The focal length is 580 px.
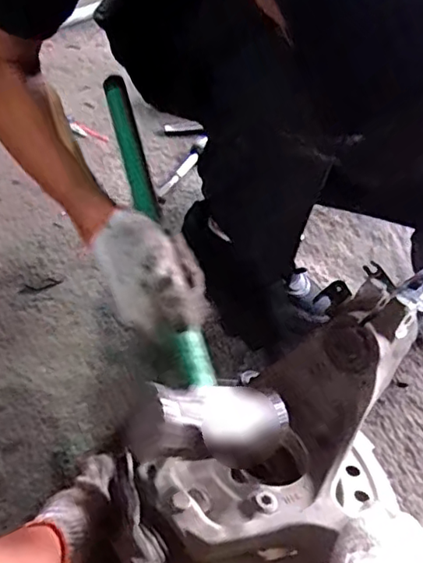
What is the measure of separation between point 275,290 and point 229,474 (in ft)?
0.895

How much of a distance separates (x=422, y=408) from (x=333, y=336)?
0.251 metres

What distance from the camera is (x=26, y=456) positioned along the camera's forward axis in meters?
0.656

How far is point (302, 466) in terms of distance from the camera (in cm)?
53.9

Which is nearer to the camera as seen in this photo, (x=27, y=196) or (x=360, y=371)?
(x=360, y=371)

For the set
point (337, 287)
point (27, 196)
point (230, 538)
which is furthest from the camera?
point (27, 196)

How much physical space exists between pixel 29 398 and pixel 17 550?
0.298 meters

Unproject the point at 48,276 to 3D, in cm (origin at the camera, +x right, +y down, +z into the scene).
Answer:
(-22.9, -0.7, 82.0)

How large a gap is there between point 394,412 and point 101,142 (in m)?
0.650

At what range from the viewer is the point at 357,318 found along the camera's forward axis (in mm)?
544

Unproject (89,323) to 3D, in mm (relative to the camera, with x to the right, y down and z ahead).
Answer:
(-161, 56, 772)

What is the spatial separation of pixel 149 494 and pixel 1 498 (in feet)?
0.772

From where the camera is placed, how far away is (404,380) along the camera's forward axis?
2.461ft

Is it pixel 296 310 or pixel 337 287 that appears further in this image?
pixel 296 310

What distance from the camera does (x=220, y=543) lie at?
473 mm

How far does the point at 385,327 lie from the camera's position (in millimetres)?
537

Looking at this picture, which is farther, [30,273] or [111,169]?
[111,169]

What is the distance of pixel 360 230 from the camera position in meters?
0.929

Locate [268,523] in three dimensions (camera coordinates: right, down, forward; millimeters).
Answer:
(48, 206, 494)

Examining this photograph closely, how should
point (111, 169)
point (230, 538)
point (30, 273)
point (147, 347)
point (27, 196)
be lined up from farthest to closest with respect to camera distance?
1. point (111, 169)
2. point (27, 196)
3. point (30, 273)
4. point (147, 347)
5. point (230, 538)

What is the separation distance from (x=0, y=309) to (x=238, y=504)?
44.3 cm

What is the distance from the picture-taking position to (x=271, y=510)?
503 mm

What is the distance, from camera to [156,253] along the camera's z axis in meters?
0.455
